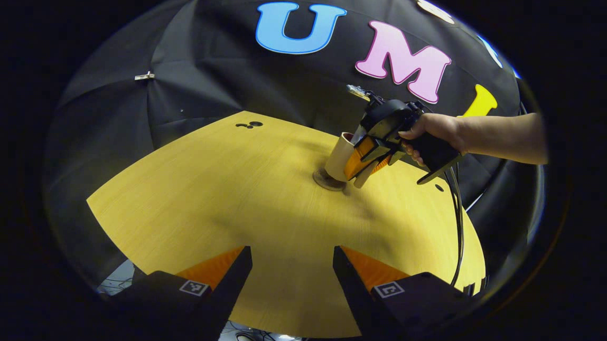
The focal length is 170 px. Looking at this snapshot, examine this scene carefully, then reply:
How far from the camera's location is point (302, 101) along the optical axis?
61.9 cm

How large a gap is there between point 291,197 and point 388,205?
0.246 metres

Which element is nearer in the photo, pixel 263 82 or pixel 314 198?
pixel 314 198

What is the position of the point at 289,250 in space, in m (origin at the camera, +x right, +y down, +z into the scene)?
(-0.019, 0.134, 0.224)

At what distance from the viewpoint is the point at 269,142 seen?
19.78 inches

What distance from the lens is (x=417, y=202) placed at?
1.404ft

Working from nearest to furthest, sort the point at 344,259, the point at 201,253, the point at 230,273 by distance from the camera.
the point at 230,273
the point at 344,259
the point at 201,253

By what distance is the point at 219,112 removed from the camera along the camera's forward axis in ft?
2.102

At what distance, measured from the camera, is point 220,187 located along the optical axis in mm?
292

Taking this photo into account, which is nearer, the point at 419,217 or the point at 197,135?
the point at 419,217

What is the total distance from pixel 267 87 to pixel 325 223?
0.600 m

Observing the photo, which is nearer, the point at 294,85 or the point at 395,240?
the point at 395,240

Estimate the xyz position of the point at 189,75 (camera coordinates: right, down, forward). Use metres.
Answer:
(-0.468, -0.465, 0.482)

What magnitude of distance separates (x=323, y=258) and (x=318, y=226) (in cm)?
6.9

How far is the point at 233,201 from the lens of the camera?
276mm

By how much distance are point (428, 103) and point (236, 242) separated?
0.782 meters

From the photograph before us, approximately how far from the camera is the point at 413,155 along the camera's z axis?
0.242 meters

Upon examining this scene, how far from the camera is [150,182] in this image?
0.778 feet

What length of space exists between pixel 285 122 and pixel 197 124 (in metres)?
0.396

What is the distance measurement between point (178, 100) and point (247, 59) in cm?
35.0

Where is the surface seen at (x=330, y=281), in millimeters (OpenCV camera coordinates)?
(42, 178, 191)

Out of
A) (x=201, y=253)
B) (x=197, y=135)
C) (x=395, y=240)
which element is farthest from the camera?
(x=197, y=135)

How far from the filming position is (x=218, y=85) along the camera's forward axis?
565 mm
